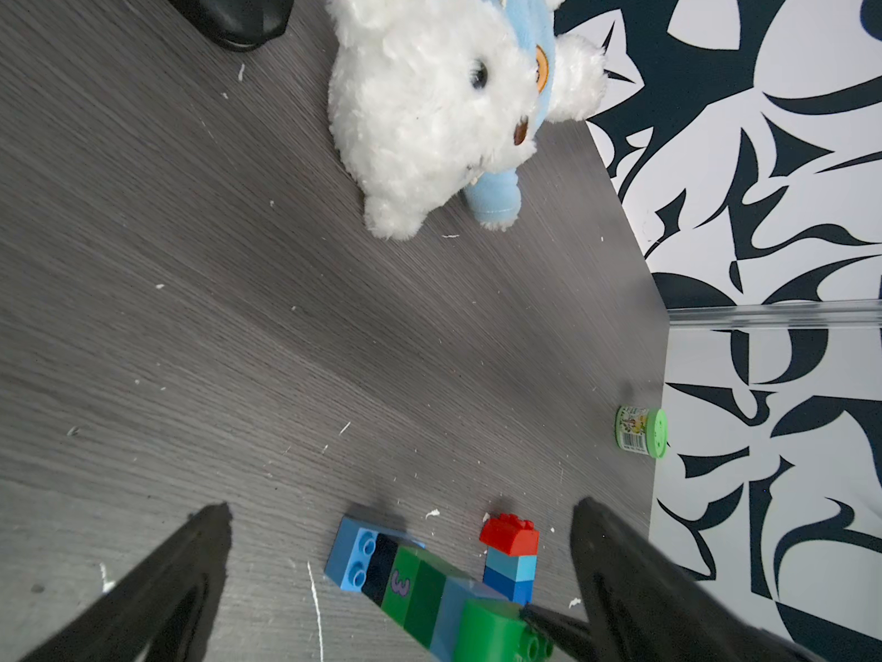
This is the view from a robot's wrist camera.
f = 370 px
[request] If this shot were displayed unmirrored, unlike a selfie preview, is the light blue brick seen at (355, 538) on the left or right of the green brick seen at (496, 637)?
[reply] left
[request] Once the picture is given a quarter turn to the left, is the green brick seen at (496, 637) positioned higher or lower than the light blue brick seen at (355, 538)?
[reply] higher
